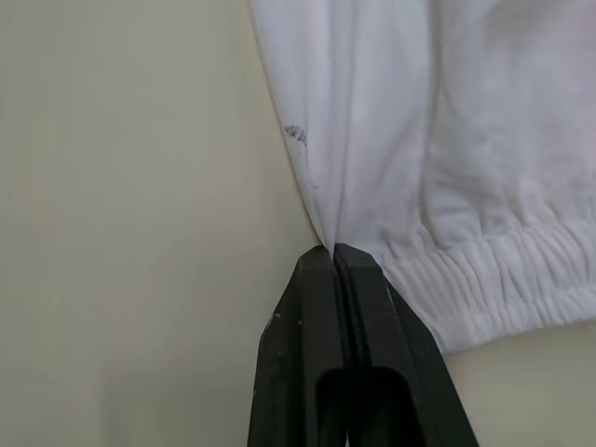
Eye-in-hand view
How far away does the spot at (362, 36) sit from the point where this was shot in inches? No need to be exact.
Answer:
4
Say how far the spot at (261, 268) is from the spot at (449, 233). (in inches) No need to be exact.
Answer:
2
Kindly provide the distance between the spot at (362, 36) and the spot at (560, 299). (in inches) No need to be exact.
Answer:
3
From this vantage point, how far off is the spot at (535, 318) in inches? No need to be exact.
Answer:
4
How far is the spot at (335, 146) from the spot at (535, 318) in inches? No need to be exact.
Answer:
3
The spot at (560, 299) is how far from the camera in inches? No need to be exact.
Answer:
4
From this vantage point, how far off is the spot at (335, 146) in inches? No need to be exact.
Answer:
4
